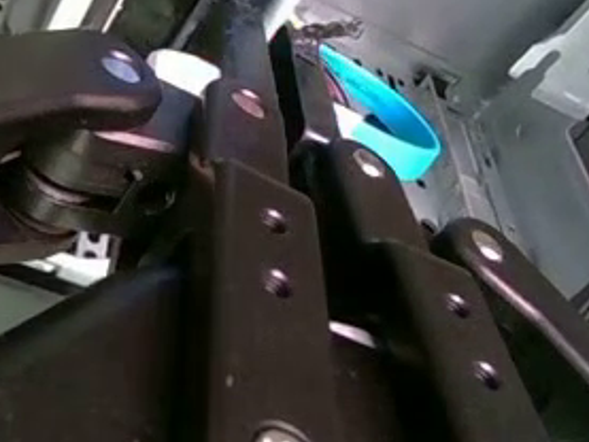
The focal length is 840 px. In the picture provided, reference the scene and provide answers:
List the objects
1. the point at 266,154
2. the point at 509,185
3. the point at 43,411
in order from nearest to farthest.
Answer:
the point at 43,411, the point at 266,154, the point at 509,185

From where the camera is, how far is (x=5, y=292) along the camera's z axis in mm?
188

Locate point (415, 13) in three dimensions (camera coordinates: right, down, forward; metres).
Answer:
(0.049, -0.085, 0.343)

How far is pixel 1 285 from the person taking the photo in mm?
187

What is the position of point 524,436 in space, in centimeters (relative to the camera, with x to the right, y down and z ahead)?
(2.1, 2.0, 8.4)

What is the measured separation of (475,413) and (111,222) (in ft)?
0.171

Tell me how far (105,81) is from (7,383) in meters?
0.047

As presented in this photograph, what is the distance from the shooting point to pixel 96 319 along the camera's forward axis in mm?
79

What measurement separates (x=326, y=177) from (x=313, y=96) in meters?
0.023

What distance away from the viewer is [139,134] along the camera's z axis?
4.18 inches

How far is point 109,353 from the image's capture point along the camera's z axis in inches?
3.00

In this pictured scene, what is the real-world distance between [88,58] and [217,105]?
19 millimetres

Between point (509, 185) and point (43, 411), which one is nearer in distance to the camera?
point (43, 411)

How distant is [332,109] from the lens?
0.453 ft

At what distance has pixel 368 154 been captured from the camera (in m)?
0.128

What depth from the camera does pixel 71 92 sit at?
0.098m

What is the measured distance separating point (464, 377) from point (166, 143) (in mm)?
46

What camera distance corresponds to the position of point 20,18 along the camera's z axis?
21.0 cm

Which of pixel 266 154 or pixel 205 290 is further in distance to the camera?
pixel 266 154

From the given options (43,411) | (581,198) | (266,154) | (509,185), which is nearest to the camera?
(43,411)

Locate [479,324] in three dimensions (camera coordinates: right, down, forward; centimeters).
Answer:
(2.0, 1.1, 9.7)
